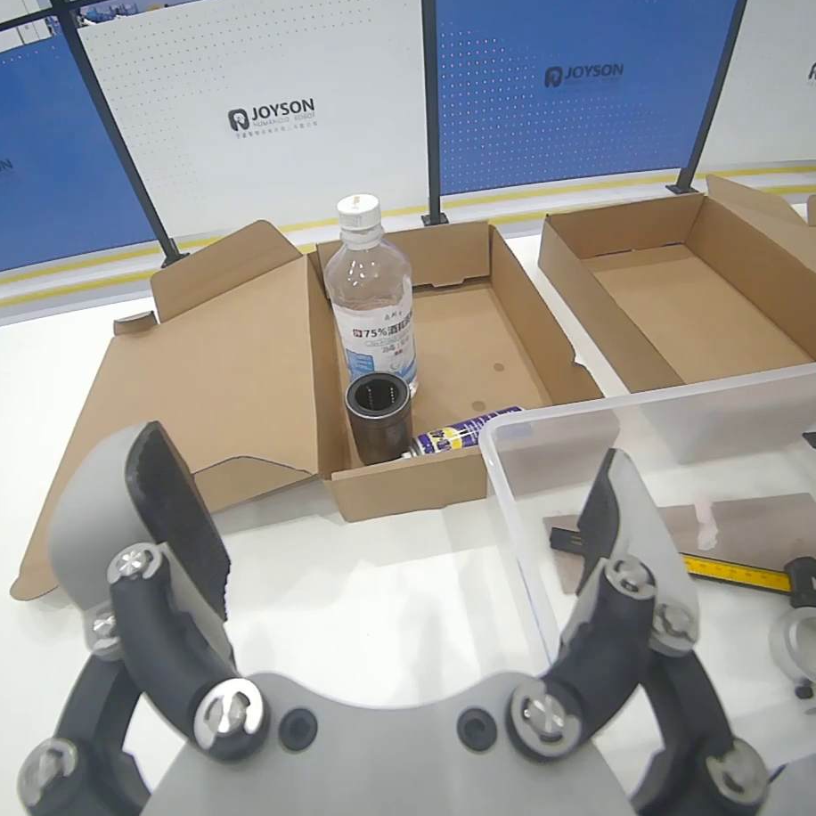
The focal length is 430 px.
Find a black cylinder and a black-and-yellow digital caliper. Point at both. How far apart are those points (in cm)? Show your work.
Black cylinder: at (379, 416), depth ≈ 31.6 cm
Black-and-yellow digital caliper: at (727, 567), depth ≈ 28.4 cm
Difference in the image plane ≈ 26.2 cm
Depth difference = 31.6 − 28.4 = 3.2 cm
Distance = √(difference in the image plane² + depth difference²) = √(26.2² + 3.2²) = 26.4 cm
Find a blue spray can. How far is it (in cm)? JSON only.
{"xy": [459, 436], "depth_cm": 33.0}
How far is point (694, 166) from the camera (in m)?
2.272
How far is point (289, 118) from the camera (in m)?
1.954
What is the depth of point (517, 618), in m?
0.288
